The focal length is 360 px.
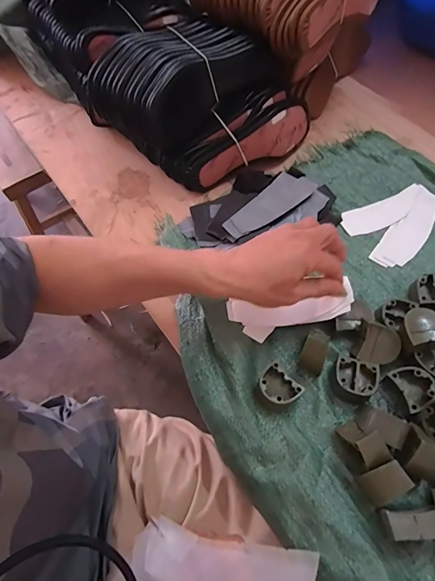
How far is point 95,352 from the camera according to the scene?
1198 millimetres

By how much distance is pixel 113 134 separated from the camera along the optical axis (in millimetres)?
633

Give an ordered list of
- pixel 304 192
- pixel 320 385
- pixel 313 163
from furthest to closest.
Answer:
pixel 313 163, pixel 304 192, pixel 320 385

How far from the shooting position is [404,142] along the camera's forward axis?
0.597 meters

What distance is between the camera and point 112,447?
448 mm

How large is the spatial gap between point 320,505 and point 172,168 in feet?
1.517

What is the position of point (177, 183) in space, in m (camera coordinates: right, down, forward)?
(-0.063, -0.169, 0.562)

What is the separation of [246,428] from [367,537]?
0.138m

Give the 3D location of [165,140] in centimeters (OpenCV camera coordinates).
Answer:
(-7.5, -21.7, 51.5)

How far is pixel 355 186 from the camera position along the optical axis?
0.543 metres

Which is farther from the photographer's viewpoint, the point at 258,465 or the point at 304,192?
the point at 304,192

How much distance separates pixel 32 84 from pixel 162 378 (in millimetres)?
873

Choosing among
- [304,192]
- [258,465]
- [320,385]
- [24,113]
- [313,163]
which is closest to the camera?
[258,465]

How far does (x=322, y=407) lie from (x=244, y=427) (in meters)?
0.087

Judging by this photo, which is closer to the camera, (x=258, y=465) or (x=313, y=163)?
(x=258, y=465)

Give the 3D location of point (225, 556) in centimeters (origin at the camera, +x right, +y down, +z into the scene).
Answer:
(0.5, 18.6, 25.6)

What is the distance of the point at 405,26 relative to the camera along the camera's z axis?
0.714m

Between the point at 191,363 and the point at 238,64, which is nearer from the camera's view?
the point at 191,363

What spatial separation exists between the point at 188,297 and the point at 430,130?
50.1 centimetres

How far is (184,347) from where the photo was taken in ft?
1.395

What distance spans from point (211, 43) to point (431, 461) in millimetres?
588

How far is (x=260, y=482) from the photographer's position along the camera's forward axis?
36.0 cm

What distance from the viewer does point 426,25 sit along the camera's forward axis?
2.239 ft
